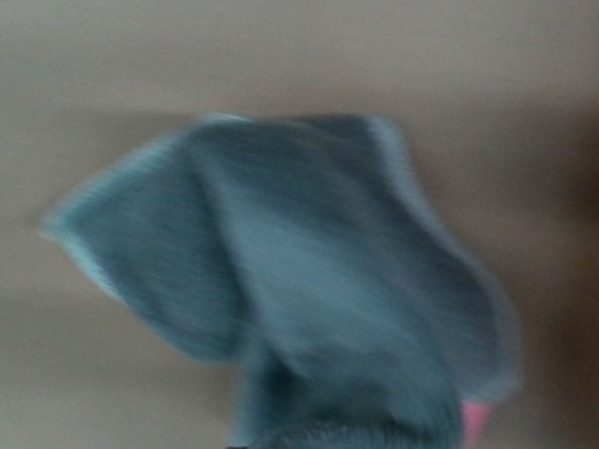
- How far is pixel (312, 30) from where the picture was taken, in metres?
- Maybe 0.201 metres.
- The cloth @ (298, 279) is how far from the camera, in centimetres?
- The cloth @ (298, 279) sits about 18.2 centimetres away.
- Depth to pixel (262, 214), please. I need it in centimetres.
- The camera is 18.9 centimetres from pixel (262, 214).
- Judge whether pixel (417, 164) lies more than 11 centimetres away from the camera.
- yes
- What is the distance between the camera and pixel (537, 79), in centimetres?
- It's 20.6 centimetres away.
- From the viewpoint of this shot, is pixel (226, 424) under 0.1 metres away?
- no
